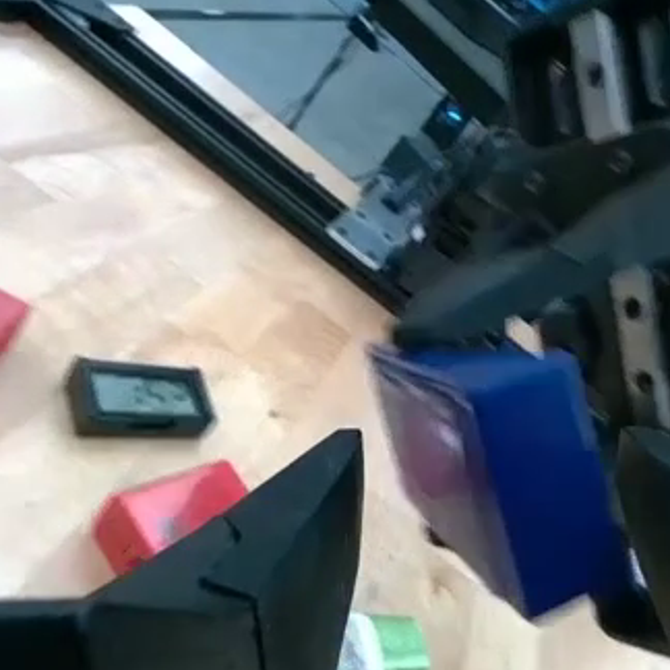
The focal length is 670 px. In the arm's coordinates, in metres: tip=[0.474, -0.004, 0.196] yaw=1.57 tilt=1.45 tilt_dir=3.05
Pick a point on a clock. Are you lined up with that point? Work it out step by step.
Clock: pixel (497, 470)
Going straight down, the gripper lands at: (456, 482)
Error right in the image ≈ -0.005 m, ignoring height (the point only appears right of the landing spot because of the viewpoint)
Error up in the image ≈ -0.014 m
Image right, in the arm's axes = (cos(yaw), sin(yaw)) = (cos(1.57), sin(1.57)) = (0.001, 1.000)
Image up, in the arm's axes = (-sin(yaw), cos(yaw)) = (-1.000, 0.001)
Move = error right × image right + error up × image up = -0.005 × (0.001, 1.000) + (-0.014) × (-1.000, 0.001) = (0.014, -0.005) m
New position = tip + move = (0.474, -0.004) + (0.014, -0.005) = (0.488, -0.009) m
Length of the move = √(0.014² + (-0.005)²) = 0.015 m
Lined up (within 0.02 m)? 0.015 < 0.02, so yes
